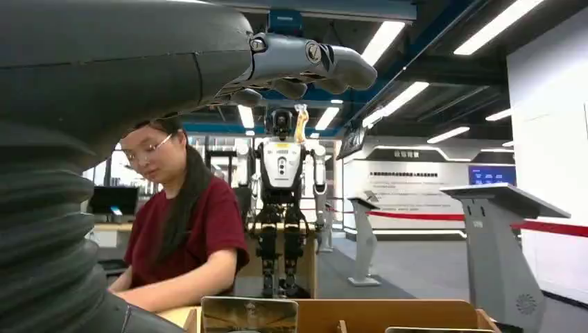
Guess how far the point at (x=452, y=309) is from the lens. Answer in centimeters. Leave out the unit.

19.6

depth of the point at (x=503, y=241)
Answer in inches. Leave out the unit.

49.9

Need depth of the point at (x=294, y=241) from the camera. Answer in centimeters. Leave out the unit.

217.9

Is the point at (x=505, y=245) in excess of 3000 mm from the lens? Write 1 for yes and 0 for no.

0

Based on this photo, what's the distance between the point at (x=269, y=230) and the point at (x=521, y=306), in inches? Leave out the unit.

58.4

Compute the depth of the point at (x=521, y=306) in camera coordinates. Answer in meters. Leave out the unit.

1.230

